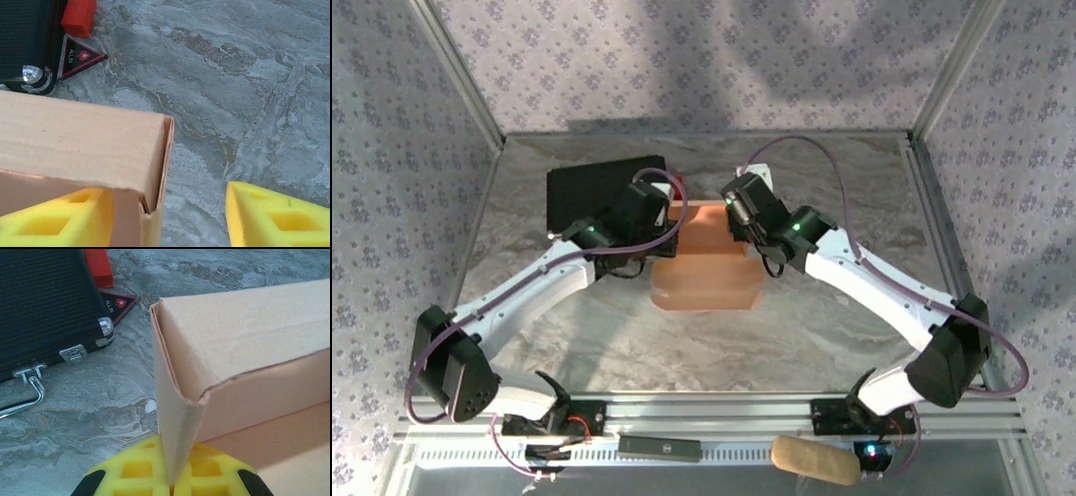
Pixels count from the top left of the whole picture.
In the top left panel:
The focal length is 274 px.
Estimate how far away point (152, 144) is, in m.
0.090
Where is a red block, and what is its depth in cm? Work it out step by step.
Position in the image: (78, 11)
Edges: (65, 9), (94, 15)
Apparent size = √((94 − 65)² + (15 − 9)²) = 30 px
Real size ≈ 3.9 cm
Depth = focal length × real size / apparent size = 274 × 3.9 / 30 = 35.6 cm
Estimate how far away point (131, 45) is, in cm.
37.5
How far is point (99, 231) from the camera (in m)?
0.079
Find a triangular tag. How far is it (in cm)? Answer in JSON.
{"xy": [82, 57], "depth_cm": 36.0}
